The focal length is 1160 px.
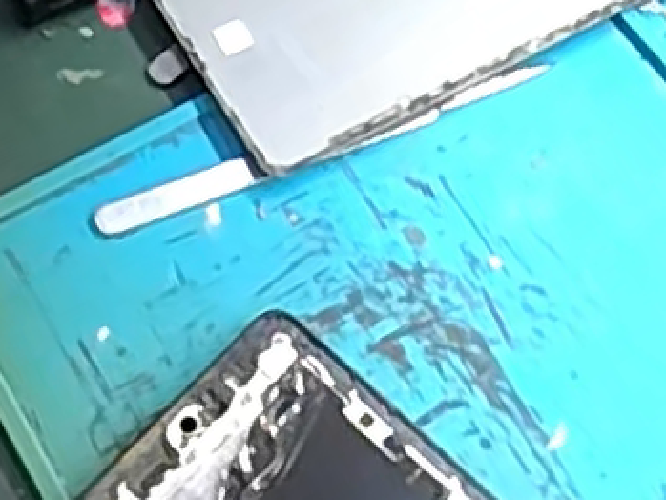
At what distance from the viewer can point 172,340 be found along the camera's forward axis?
28.9cm

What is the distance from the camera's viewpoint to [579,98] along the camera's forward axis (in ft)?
1.086

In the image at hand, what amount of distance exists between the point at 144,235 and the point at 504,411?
100mm

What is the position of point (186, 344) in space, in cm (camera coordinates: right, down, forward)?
(-3.7, 2.3, 28.9)

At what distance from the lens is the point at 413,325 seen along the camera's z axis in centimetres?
30.0

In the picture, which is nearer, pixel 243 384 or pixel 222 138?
pixel 243 384

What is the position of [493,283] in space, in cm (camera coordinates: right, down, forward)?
(4.1, 0.8, 30.8)

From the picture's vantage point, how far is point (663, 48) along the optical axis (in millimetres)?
342

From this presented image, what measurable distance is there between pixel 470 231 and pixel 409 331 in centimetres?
3.3

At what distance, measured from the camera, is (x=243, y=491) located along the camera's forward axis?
26.8 centimetres

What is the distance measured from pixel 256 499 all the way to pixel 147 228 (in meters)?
0.075

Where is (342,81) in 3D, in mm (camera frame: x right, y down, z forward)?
(3, -46, 315)

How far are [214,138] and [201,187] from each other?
0.053 ft

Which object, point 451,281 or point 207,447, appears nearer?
point 207,447

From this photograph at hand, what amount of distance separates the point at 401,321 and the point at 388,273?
0.043ft

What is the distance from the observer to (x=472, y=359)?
29.9 centimetres

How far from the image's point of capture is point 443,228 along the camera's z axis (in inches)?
12.25

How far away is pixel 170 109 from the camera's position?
12.30 inches

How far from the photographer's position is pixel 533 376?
0.983 feet

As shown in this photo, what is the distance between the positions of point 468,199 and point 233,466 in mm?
98
